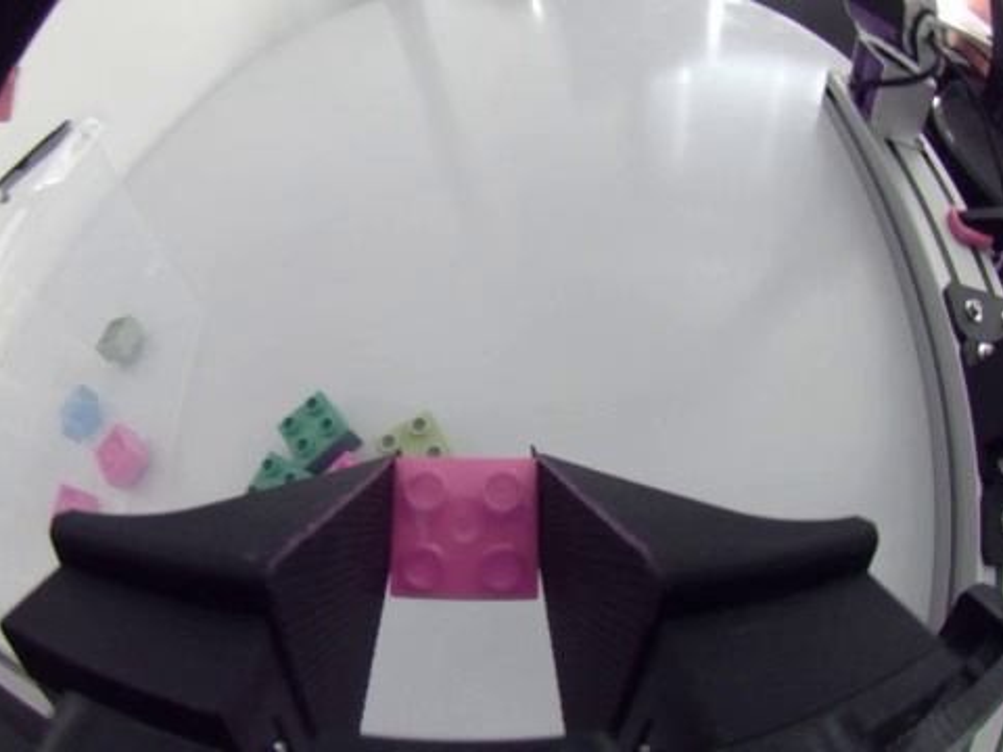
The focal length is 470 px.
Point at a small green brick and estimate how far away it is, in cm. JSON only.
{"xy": [414, 439], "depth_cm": 21.2}
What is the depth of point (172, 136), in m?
0.58
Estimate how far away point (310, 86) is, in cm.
52.9
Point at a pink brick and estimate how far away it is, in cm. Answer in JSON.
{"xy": [467, 500], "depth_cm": 9.3}
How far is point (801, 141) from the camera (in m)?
0.30
